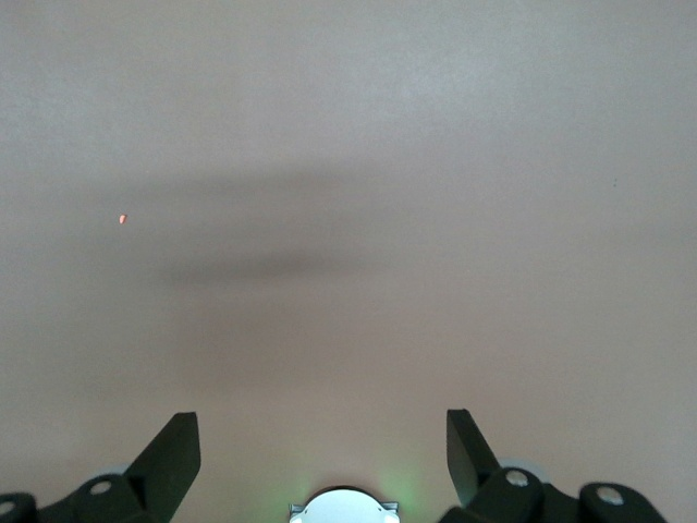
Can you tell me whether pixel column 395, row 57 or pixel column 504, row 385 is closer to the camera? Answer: Pixel column 395, row 57, it seems.
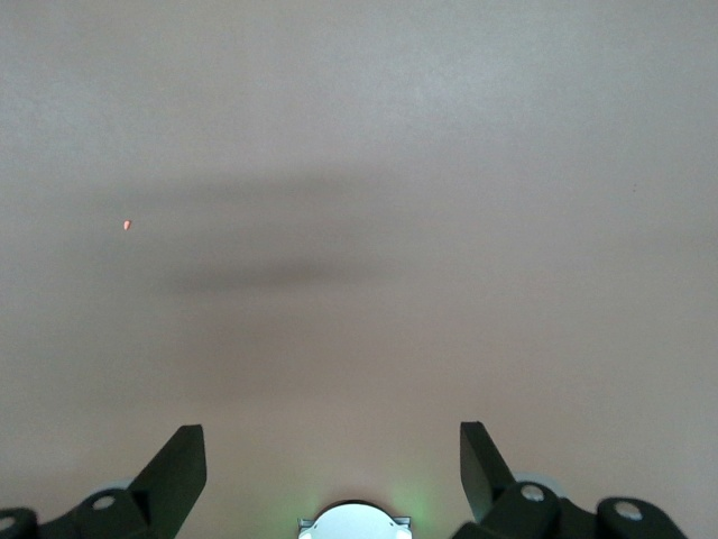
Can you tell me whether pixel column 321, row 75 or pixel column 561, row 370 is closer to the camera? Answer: Pixel column 321, row 75, it seems.
